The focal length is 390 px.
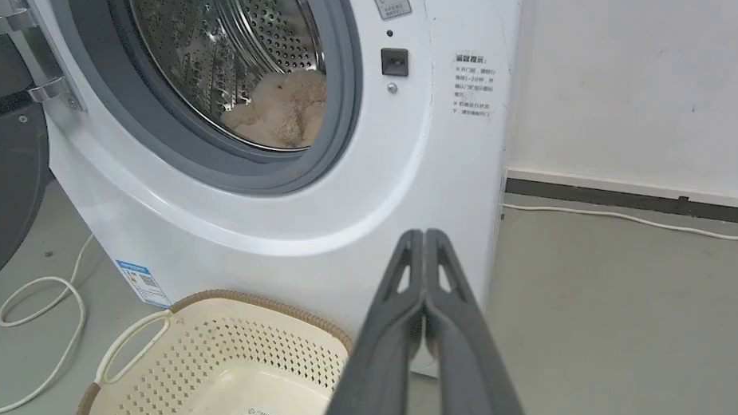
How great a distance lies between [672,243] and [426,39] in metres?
0.78

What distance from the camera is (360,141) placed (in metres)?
0.39

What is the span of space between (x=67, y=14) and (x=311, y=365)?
51.2cm

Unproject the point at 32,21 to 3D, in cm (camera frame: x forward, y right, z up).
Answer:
(44.4, -35.8, 19.8)

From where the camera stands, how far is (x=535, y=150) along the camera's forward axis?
0.86m

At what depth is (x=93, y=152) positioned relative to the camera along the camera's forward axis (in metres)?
0.54

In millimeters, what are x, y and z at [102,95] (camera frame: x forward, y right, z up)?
(480, -305, 129)

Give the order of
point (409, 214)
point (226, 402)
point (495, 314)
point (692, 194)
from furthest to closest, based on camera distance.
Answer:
point (692, 194) → point (495, 314) → point (226, 402) → point (409, 214)

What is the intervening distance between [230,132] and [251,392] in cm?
39.4

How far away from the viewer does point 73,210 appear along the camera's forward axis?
1.08 m

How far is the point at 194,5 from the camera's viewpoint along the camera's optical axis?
529 mm

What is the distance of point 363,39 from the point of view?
1.067ft

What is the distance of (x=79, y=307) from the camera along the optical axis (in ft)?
2.65

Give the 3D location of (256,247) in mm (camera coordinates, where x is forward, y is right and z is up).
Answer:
(526, -145, -52)

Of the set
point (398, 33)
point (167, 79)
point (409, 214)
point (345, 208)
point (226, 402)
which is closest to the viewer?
point (398, 33)

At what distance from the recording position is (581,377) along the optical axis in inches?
22.35

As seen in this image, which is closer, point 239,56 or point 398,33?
point 398,33

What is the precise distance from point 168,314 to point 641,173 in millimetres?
927

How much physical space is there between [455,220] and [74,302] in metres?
0.82

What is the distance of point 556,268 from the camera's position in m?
0.75

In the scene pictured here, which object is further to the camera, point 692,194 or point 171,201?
point 692,194

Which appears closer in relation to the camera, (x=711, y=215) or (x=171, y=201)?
(x=171, y=201)

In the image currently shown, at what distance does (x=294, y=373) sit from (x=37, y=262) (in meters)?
0.71
